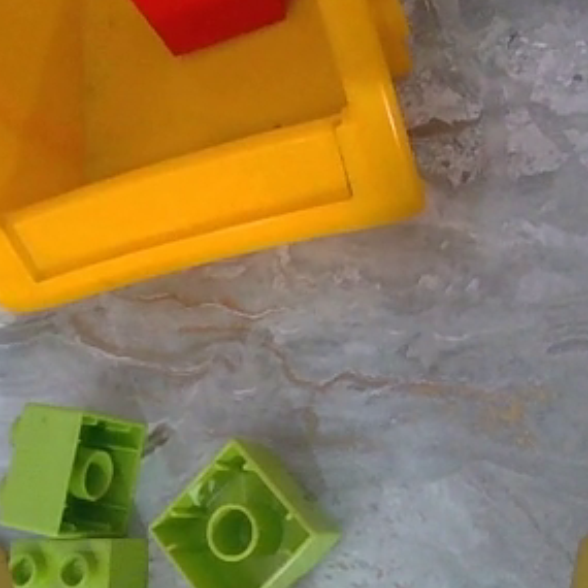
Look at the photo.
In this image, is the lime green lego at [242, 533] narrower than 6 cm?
Yes
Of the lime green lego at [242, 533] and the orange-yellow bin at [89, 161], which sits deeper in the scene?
The orange-yellow bin
